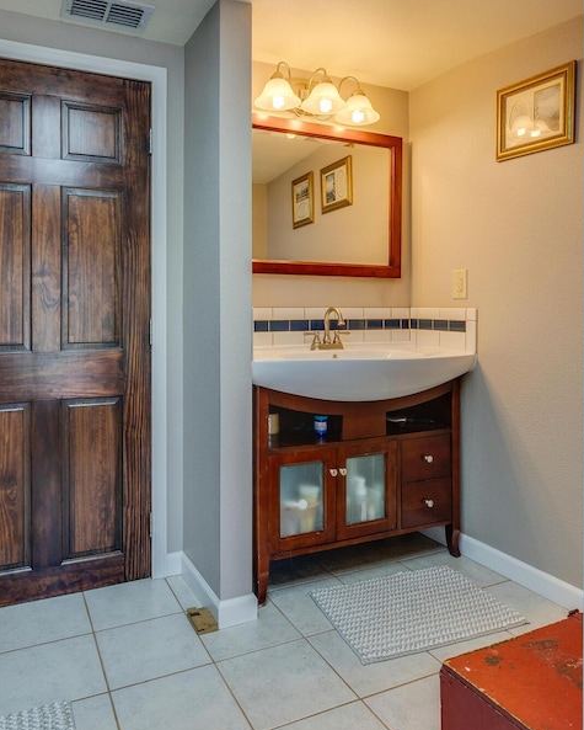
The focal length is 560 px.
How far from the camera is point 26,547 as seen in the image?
2.14 metres

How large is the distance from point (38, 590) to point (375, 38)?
2.55 m

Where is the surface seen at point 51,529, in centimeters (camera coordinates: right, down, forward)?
(-93, 63, 217)

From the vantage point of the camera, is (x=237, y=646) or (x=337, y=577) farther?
(x=337, y=577)

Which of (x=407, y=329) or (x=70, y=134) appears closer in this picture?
(x=70, y=134)

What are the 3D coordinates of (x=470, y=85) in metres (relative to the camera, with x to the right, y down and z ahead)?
(0.79, -1.24, 2.44)

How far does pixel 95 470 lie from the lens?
2.23 m

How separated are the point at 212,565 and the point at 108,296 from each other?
1.10 m

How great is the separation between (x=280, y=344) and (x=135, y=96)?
1.21m

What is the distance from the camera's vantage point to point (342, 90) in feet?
8.44

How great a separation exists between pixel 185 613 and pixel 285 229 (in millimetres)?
1594

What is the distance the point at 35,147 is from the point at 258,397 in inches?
50.0

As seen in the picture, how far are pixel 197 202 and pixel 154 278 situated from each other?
0.37 metres

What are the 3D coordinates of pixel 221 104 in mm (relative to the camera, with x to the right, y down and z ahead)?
(-249, -925, 1896)

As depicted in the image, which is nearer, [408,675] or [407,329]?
[408,675]

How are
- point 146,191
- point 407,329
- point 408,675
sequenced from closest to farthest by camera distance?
point 408,675
point 146,191
point 407,329

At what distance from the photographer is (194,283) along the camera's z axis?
2.16 m

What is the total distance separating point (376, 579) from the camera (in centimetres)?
239

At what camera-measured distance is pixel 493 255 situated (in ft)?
7.92

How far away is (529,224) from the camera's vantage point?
2.26 meters

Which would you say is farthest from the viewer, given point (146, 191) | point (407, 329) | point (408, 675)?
point (407, 329)

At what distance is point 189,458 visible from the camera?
2314 mm

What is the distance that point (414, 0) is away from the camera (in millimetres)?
1916
